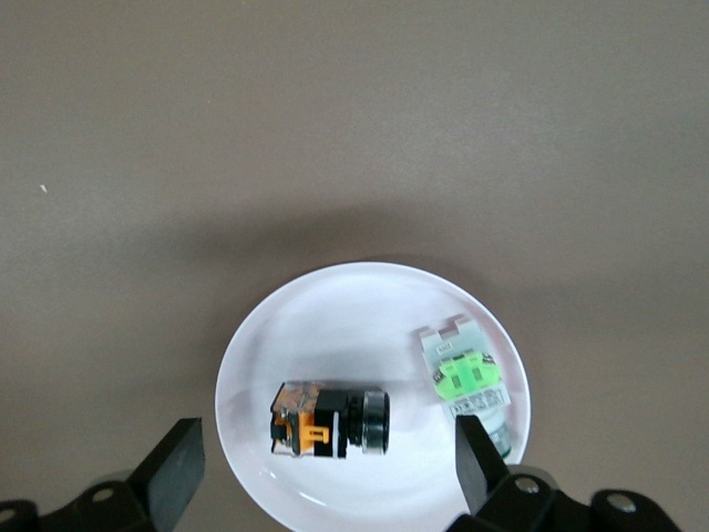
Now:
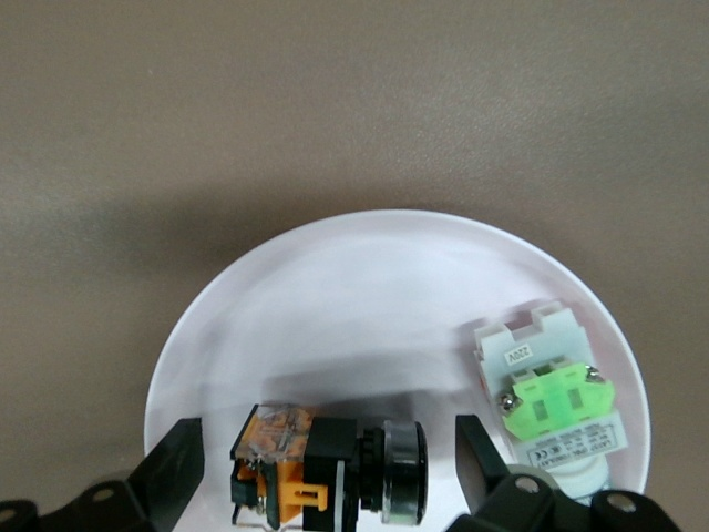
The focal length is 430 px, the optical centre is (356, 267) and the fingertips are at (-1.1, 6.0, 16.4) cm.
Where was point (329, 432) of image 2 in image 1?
[330, 397]
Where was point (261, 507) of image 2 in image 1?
[289, 441]
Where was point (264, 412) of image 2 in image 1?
[288, 387]
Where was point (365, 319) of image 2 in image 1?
[351, 327]
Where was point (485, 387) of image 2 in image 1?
[425, 368]
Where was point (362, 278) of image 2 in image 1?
[350, 302]
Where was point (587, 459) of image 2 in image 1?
[488, 411]
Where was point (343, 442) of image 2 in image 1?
[338, 402]
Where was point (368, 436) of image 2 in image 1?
[354, 400]
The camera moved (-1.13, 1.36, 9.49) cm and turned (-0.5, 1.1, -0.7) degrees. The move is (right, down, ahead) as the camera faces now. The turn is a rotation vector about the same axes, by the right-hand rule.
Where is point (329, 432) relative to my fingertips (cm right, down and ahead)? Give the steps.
Match in image 1: (330, 397)
Lens distortion: small
Without the rotation = (330, 397) rotated by (0.5, -1.1, 0.7) degrees = (320, 393)
Disparity in y = 393 − 432 = -39 px
Pixels from centre = 393 − 267 = 126 px
Depth = (focal length × move down − pixels from centre × move ahead) / disparity = (430 × 1.36 − 126 × 9.49) / (-39) = (584.8 − 1195.74) / (-39) = -610.94 / (-39) = 15.7 cm
Right of the camera = (x − centre x) × depth / focal length = (329 − 356) × 15.7 / 430 = -1.0 cm
Down from the camera = (y − centre y) × depth / focal length = (432 − 267) × 15.7 / 430 = 6.0 cm
Offset = (right, down, depth) − fingertips = (-1.0, 6.0, 15.7) − (-1.1, 6.0, 16.4) = (0.1, 0.0, -0.7) cm
Is that point where the fingertips would close? yes
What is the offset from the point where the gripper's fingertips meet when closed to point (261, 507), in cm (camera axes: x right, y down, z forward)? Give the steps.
Match in image 1: (289, 441)
Lens distortion: small
Without the rotation = (289, 441) rotated by (0.5, -1.1, 0.7) degrees = (279, 436)
Disparity in y = 436 − 507 = -71 px
Pixels from centre = 436 − 267 = 169 px
Depth = (focal length × move down − pixels from centre × move ahead) / disparity = (430 × 1.36 − 169 × 9.49) / (-71) = (584.8 − 1603.81) / (-71) = -1019.01 / (-71) = 14.4 cm
Right of the camera = (x − centre x) × depth / focal length = (261 − 356) × 14.4 / 430 = -3.2 cm
Down from the camera = (y − centre y) × depth / focal length = (507 − 267) × 14.4 / 430 = 8.0 cm
Offset = (right, down, depth) − fingertips = (-3.2, 8.0, 14.4) − (-1.1, 6.0, 16.4) = (-2.1, 2.0, -2.0) cm
Is that point where the fingertips would close? no
